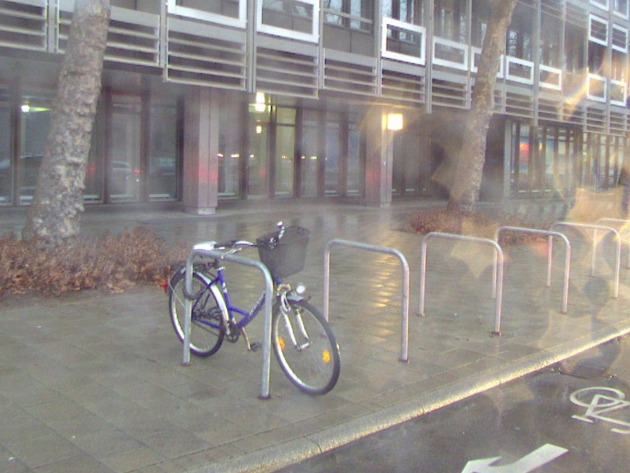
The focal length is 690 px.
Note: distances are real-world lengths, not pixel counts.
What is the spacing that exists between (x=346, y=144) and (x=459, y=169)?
32.3 ft

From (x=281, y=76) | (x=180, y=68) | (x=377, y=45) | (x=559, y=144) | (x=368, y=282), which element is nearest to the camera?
(x=368, y=282)

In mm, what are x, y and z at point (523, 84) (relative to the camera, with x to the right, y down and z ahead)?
(8265, -5870, 27809)

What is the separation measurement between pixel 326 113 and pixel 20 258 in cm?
1728

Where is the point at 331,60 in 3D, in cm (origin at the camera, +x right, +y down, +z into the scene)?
(46, -480, 1931)

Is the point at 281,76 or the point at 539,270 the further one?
the point at 281,76

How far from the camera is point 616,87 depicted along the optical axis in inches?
1401

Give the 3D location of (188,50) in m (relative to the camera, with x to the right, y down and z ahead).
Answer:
(-2.94, -4.16, 15.50)

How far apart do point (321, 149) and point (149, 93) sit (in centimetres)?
759

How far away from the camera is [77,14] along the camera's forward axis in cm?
815

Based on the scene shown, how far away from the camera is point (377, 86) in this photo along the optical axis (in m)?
19.3

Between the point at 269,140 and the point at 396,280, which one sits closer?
the point at 396,280

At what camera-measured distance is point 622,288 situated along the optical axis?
919 centimetres

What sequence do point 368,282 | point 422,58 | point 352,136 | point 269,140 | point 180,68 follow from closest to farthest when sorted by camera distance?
1. point 368,282
2. point 180,68
3. point 422,58
4. point 269,140
5. point 352,136

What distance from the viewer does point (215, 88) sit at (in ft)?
54.9

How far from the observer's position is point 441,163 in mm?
29359

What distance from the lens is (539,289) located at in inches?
353

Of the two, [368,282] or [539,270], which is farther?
[539,270]

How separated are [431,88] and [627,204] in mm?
7137

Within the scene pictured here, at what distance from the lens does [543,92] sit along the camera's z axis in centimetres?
2724

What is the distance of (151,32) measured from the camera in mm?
13565

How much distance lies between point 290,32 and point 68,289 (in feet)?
35.8

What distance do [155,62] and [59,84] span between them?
18.8 feet
